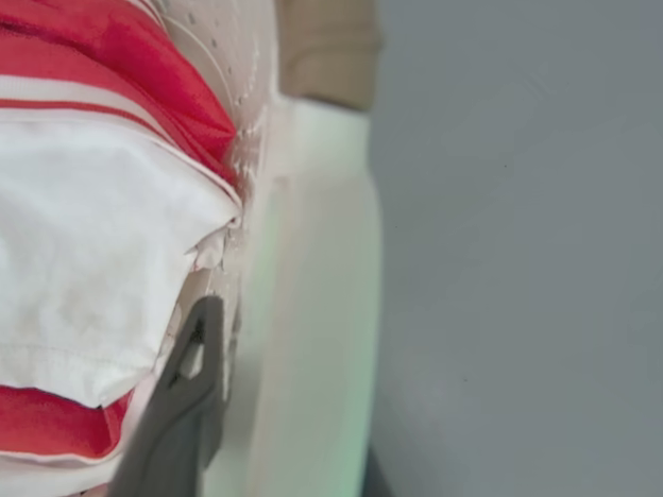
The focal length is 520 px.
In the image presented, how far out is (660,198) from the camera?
281mm

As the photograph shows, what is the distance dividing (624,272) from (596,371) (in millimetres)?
51

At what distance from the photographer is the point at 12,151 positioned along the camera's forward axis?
15.0cm

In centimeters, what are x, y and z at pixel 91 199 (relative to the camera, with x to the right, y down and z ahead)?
(-7.6, -1.6, 15.9)

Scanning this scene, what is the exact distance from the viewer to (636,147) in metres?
0.277

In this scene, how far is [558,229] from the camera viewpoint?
28.0 cm

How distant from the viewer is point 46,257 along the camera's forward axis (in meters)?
0.159

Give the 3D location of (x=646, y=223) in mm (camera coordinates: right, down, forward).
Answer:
(150, -12, 282)

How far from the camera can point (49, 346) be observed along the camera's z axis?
16.1 cm

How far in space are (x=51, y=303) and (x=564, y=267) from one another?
0.239m

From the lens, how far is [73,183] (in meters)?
0.156

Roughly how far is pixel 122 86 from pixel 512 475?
10.44 inches

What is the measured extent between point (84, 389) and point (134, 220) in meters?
0.060

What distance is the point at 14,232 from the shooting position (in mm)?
156

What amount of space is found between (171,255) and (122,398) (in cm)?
5.4

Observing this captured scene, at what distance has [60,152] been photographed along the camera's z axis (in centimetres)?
15.2

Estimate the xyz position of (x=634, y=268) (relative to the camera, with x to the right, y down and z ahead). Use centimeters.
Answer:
(14.6, 1.0, 28.4)

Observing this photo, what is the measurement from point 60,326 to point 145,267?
1.38 inches
